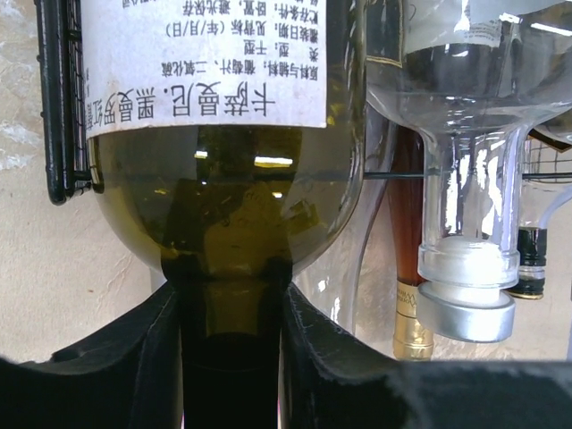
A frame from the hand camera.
[request] Which sits further from the lens, point (196,51) or point (388,347)?
[reply] point (388,347)
[request] Q: distance between point (388,347) and point (196,51)? Measure in inches. Just the number.
[reply] 12.6
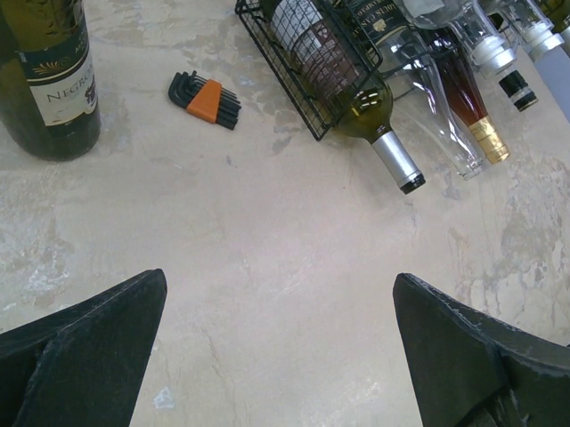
[request] Which sits further from the lens, point (227,378) or point (54,41)?
[reply] point (227,378)
[request] Q: distance between point (227,378) and point (386,210)? Measure in inches. Just the number.
[reply] 10.3
